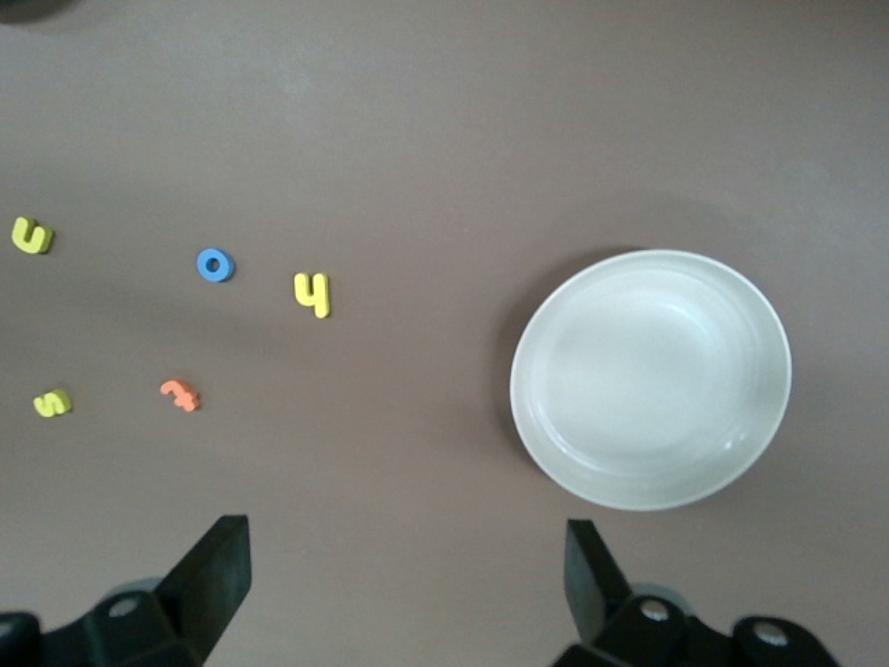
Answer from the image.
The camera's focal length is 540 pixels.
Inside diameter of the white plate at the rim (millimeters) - 189 mm
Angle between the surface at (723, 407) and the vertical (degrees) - 73°
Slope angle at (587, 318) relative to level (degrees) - 7°
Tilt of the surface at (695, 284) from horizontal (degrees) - 25°
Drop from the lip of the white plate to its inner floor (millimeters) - 21 mm
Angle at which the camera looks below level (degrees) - 75°
